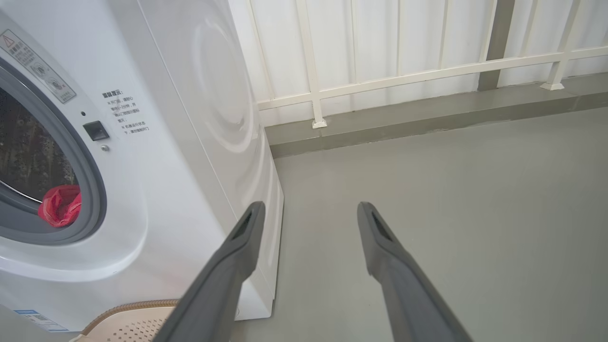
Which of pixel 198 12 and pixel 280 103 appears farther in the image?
pixel 280 103

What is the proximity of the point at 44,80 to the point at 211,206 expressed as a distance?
0.745 feet

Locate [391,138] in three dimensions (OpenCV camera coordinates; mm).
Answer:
(433, -251, 1119)

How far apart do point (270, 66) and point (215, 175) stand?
97.1cm

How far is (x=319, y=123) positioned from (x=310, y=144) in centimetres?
14.4

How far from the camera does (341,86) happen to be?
1183mm

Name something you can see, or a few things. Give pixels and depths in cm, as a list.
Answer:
- white railing [380,80]: 111.9 cm

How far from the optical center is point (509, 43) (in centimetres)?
104.0

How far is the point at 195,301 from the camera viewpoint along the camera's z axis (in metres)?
0.061

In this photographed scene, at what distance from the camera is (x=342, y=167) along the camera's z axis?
3.276 ft

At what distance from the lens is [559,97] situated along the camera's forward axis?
3.232ft

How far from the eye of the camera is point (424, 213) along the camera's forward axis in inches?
27.60

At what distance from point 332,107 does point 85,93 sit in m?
1.196

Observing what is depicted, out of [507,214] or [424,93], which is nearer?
[507,214]

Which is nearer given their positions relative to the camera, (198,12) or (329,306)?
(198,12)

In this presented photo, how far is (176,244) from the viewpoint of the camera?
363 millimetres

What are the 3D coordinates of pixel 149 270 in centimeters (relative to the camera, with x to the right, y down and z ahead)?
(-26.4, 13.9, 40.1)

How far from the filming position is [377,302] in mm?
518
